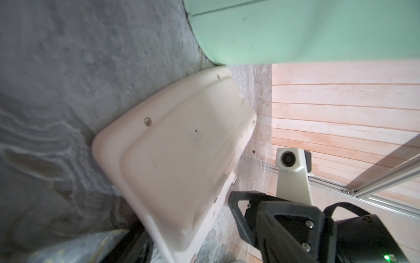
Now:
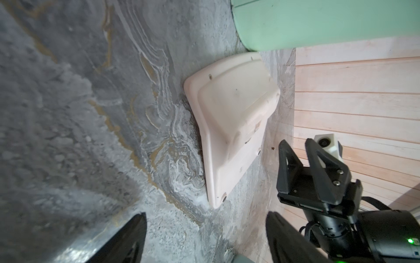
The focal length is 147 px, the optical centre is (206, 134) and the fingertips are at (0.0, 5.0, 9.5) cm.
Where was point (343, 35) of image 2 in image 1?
[338, 57]
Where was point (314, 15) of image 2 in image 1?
[304, 34]
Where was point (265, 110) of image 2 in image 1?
[239, 149]
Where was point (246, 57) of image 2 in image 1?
[210, 77]
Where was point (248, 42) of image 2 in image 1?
[215, 57]
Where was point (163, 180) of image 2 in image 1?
out of view
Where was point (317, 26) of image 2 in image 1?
[307, 47]
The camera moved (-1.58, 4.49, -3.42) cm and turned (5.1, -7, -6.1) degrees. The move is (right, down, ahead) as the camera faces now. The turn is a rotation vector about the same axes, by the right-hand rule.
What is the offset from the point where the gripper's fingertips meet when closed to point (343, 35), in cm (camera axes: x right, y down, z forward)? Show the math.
Same point in image 1: (338, 57)
Lens distortion: small
Corrected for the turn = (338, 57) rotated by (-5.1, 7, 6.1) degrees = (376, 81)
Disparity in y = 81 - 35 = 46 px
Pixels from centre = 81 - 134 = -53 px
Depth = (focal length × move down - pixels from centre × move ahead) / disparity = (147 × 4.49 - (-53) × (-3.42)) / 46 = (660.03 - 181.26) / 46 = 478.77 / 46 = 10.4 cm
Right of the camera ≈ 9.7 cm
Down from the camera ≈ -6.6 cm
From the fingertips = (right, down, depth) - fingertips = (9.7, -6.6, 10.4) - (0.0, 5.0, 9.5) = (9.7, -11.6, 0.9) cm
Would closing now pinch that exact spot? no
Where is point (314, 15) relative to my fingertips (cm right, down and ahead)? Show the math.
Same point in image 1: (304, 34)
Lens distortion: small, but non-square pixels can throw off triangulation
Depth ≈ 10.3 cm
Right of the camera ≈ 7.6 cm
Down from the camera ≈ -7.8 cm
From the fingertips = (right, down, depth) - fingertips = (7.6, -7.8, 10.3) - (0.0, 5.0, 9.5) = (7.6, -12.8, 0.8) cm
Would closing now pinch that exact spot? no
